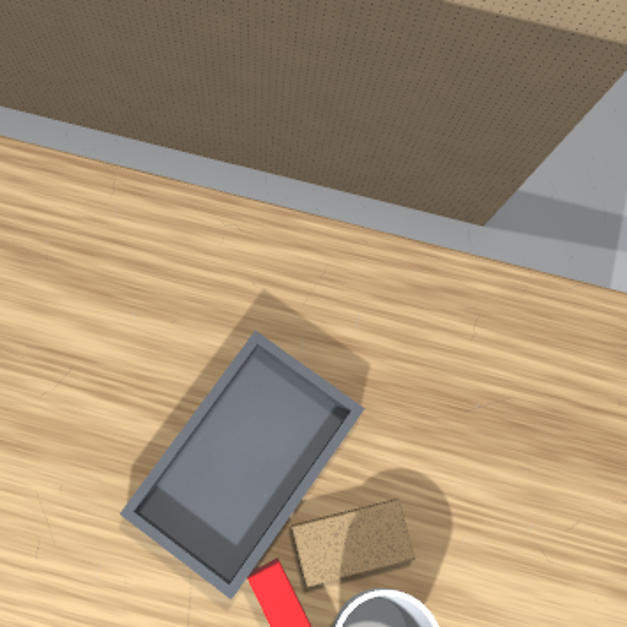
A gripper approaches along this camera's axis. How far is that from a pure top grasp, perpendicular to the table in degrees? 13°
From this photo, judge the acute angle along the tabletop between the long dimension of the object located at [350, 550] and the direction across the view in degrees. 14°
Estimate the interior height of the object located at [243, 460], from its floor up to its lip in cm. 1.8 cm
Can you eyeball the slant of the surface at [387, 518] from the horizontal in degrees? 0°
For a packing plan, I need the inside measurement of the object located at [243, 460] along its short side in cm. 6.9 cm
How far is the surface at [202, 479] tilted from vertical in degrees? 90°
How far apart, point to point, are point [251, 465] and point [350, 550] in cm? 7.6 cm
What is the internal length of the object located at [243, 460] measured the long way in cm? 12.2 cm
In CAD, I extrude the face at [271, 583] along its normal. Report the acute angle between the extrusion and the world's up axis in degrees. 0°
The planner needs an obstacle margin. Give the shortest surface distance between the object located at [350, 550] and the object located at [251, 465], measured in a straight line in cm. 0.5 cm
